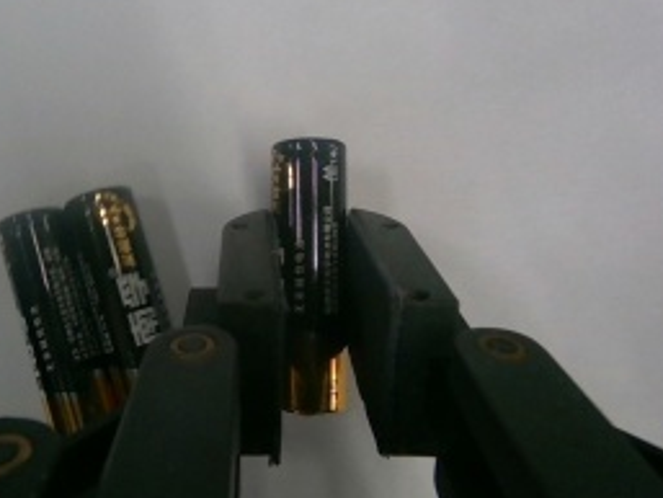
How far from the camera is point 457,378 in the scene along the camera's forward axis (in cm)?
6.9

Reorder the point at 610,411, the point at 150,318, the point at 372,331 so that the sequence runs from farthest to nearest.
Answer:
the point at 610,411 → the point at 150,318 → the point at 372,331

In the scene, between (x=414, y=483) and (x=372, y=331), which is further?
(x=414, y=483)

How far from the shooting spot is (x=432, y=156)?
124 mm

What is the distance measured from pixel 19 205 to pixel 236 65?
57 mm

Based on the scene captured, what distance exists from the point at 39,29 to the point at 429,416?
4.48 inches

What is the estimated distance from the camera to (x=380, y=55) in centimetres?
12.4

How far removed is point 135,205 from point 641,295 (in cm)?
10.6

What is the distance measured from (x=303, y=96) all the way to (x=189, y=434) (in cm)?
8.6

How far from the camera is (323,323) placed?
0.09 metres

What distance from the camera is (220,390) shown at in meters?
0.06

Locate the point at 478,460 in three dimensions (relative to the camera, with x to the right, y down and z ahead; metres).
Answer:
(0.016, 0.023, 0.065)

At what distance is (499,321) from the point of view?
12.3cm

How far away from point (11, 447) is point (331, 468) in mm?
76

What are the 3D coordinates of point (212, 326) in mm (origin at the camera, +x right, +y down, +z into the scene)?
(-16, 11, 76)

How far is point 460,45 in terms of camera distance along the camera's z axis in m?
0.13

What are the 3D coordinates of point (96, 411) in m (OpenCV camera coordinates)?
(-0.044, 0.030, 0.101)

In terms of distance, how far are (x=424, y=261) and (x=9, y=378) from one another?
91mm

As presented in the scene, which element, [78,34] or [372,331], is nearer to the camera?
[372,331]

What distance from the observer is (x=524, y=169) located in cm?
12.5

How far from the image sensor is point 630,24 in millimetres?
130

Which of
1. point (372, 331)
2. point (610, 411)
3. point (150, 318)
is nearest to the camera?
point (372, 331)

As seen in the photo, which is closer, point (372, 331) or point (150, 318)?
point (372, 331)
